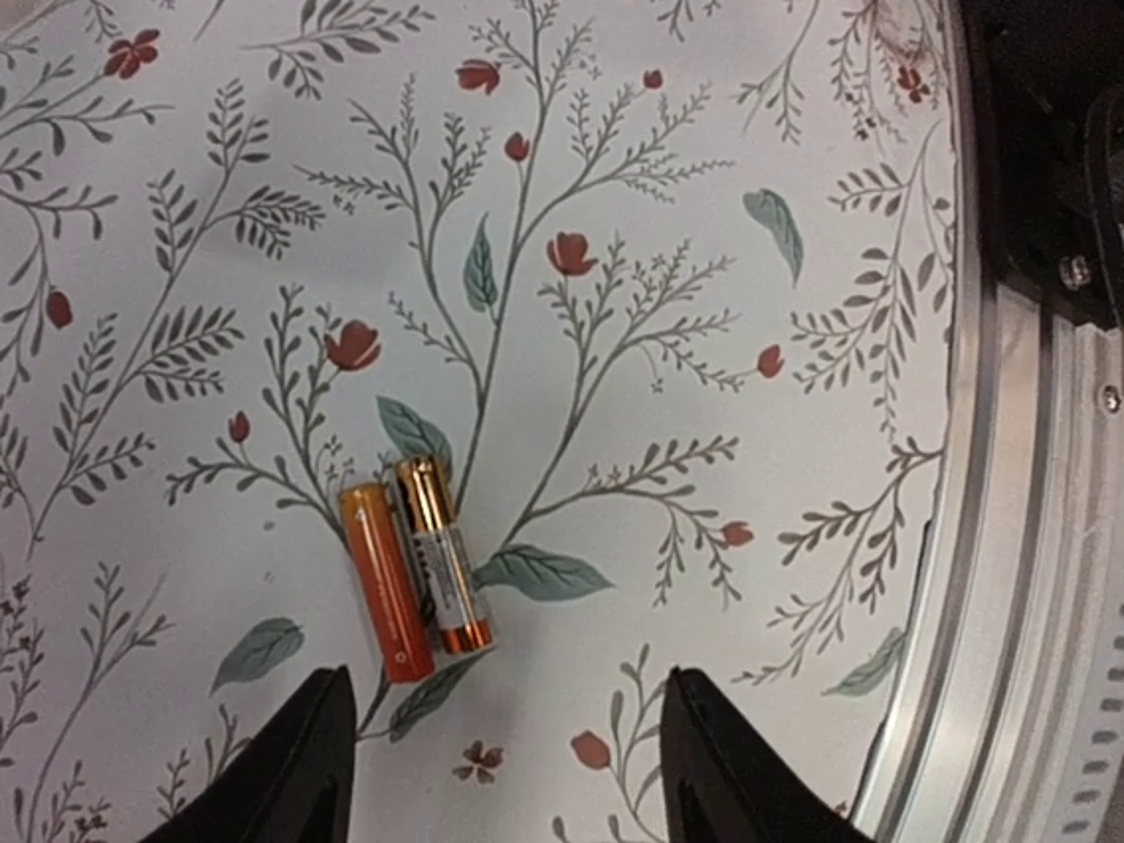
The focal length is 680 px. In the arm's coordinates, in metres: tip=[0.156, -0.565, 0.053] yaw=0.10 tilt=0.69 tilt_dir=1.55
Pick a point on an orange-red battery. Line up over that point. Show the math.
Orange-red battery: pixel (365, 505)
Spot straight below the gripper: (486, 651)
Offset right in the image ≈ -0.026 m
Offset up in the image ≈ 0.033 m
Image right, in the arm's axes = (cos(yaw), sin(yaw)) = (cos(0.10), sin(0.10)) = (0.995, 0.100)
Image up, in the arm's axes = (-sin(yaw), cos(yaw)) = (-0.100, 0.995)
Move = offset right * image right + offset up * image up = -0.026 * (0.995, 0.100) + 0.033 * (-0.100, 0.995) = (-0.029, 0.030) m
Goal = tip + move = (0.156, -0.565) + (-0.029, 0.030) = (0.127, -0.535) m
Distance to move = sqrt((-0.029)^2 + 0.030^2) = 0.042 m
Lined up already (within 0.02 m)? 0.042 >= 0.02, so no
